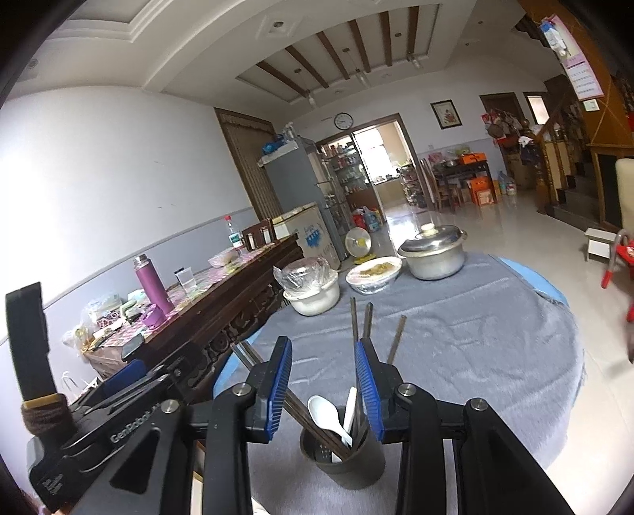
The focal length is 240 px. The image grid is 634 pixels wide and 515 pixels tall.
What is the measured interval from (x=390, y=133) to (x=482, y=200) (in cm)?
221.0

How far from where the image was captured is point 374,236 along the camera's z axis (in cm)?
384.4

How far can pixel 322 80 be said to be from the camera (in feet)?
9.373

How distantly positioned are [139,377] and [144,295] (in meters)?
1.303

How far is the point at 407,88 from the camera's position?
11.046ft

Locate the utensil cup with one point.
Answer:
(342, 455)

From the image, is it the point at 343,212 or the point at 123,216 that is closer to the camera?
the point at 123,216

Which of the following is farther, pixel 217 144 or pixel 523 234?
pixel 217 144

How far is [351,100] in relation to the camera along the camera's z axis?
3777 mm

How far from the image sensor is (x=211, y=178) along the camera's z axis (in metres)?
2.129

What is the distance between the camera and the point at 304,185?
3.036m

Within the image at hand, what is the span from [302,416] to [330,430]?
39 millimetres

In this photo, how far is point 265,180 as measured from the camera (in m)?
3.086

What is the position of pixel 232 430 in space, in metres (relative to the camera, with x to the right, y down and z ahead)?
(-0.026, 0.045, 0.058)

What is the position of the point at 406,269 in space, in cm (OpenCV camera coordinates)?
(28.3, -3.2, 77.8)

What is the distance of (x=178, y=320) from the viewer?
0.538 m

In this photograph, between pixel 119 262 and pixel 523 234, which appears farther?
pixel 523 234

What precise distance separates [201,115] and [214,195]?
3.618 ft
